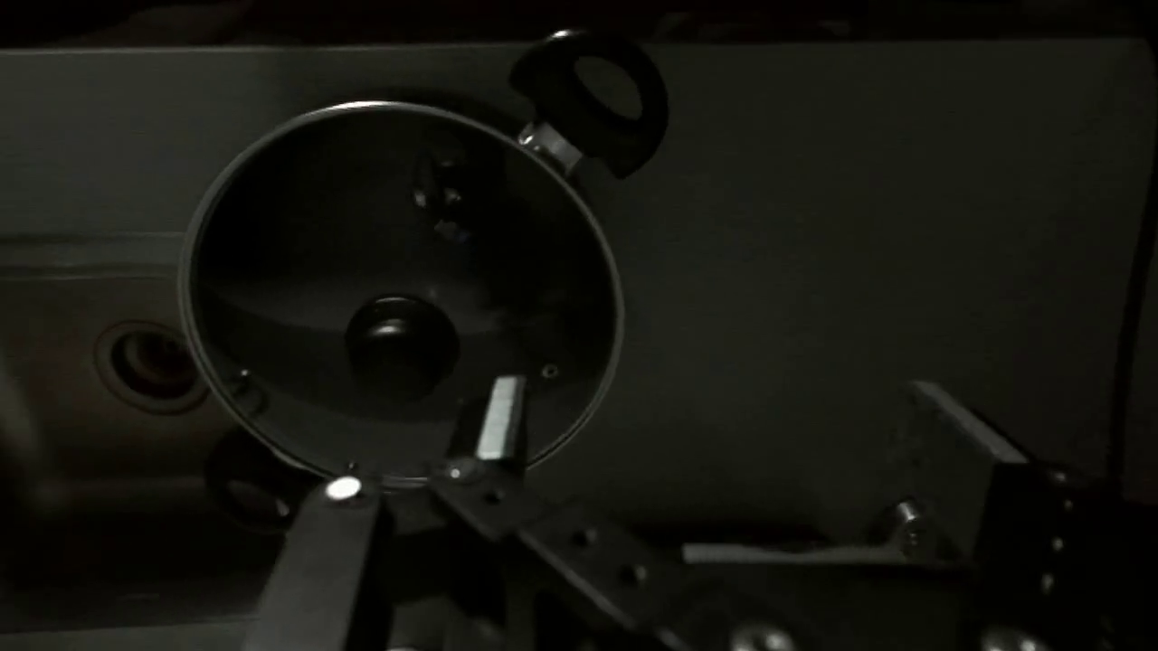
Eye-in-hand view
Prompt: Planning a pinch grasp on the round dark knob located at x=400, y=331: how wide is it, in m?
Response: Around 0.055 meters.

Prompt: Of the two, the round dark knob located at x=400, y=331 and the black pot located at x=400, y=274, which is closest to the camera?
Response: The round dark knob.

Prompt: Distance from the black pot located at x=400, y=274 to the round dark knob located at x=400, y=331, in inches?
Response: Around 5.7 inches.

